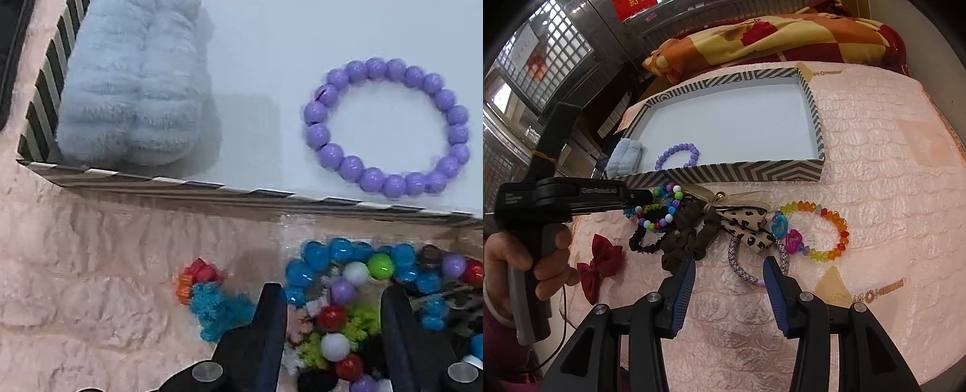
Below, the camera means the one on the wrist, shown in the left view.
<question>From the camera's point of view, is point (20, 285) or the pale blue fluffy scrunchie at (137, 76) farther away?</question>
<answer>point (20, 285)</answer>
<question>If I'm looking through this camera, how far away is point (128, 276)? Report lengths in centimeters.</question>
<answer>15.0 cm</answer>
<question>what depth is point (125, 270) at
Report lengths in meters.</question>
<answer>0.150 m</answer>
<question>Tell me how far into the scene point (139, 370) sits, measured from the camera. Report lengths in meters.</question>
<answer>0.144 m</answer>
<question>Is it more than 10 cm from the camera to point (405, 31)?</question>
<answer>yes</answer>
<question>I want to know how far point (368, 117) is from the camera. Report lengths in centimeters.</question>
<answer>15.9 cm</answer>
